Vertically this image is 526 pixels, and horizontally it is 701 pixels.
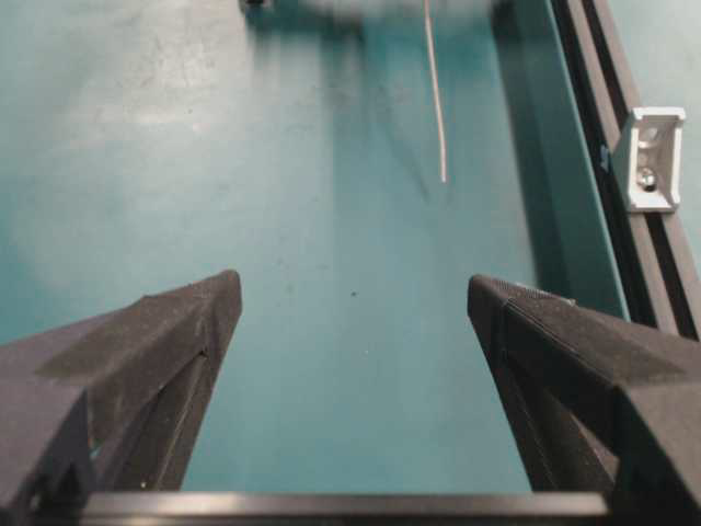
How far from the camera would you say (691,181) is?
31.6 cm

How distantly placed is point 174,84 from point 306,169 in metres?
0.089

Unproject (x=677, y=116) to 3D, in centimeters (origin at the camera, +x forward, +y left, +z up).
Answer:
(25.0, -12.2, 5.1)

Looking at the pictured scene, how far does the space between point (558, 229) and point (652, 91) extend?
4.29 inches

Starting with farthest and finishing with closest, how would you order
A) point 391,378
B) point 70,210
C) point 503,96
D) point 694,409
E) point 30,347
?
point 503,96 > point 70,210 > point 391,378 > point 30,347 > point 694,409

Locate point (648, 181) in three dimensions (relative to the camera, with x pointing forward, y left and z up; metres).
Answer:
(0.262, -0.117, 0.029)

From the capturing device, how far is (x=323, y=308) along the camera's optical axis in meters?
0.277

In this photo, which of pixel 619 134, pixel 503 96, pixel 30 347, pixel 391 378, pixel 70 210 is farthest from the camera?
pixel 503 96

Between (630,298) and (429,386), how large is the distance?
0.261 feet

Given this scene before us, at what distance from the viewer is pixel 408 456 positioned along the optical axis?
242 mm

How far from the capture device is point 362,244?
29.5 centimetres

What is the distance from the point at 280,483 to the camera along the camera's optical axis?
0.237 meters

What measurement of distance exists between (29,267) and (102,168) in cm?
5.9

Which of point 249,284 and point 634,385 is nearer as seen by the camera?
point 634,385

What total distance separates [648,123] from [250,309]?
0.542 ft

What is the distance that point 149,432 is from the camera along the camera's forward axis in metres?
0.123

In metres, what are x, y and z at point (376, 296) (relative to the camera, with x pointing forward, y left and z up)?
(0.280, -0.015, -0.015)

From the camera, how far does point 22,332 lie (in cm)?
27.0

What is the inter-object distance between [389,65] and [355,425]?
0.196 meters

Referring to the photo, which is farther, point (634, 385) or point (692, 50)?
point (692, 50)

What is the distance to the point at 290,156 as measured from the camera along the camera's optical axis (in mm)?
324

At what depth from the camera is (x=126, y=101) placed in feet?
1.133

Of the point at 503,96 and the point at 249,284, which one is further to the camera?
the point at 503,96
